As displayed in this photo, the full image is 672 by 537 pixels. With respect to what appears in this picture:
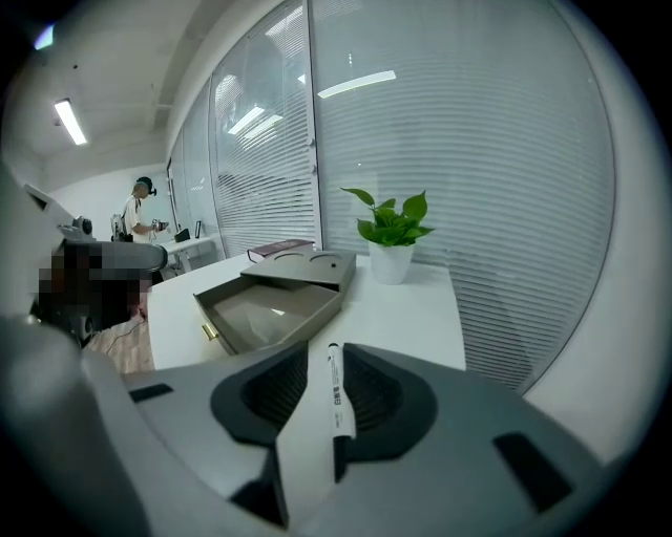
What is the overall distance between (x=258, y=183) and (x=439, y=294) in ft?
2.971

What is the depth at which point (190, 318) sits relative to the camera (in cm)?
24.9

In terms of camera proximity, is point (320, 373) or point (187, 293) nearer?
point (320, 373)

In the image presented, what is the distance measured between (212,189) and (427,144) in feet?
4.683

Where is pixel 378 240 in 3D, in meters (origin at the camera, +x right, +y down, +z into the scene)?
(0.098, -0.054, 0.314)

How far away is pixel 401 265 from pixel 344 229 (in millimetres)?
309

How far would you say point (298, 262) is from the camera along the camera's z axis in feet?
1.256

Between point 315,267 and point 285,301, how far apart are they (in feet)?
0.316

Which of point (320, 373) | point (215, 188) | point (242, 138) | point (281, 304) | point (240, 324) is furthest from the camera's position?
point (215, 188)

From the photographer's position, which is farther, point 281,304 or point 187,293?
point 187,293

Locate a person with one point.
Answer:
(134, 216)

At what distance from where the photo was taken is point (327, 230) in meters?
0.625

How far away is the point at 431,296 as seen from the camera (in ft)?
0.965

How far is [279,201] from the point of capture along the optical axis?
0.703 m

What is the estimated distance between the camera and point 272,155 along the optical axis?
0.634 meters

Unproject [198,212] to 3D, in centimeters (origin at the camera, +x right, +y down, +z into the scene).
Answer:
(-139.5, -57.9, 134.3)

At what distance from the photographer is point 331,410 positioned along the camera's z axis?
123mm

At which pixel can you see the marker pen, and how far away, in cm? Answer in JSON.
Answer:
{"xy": [336, 390], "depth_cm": 13.7}

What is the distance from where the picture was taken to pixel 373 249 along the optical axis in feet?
1.115
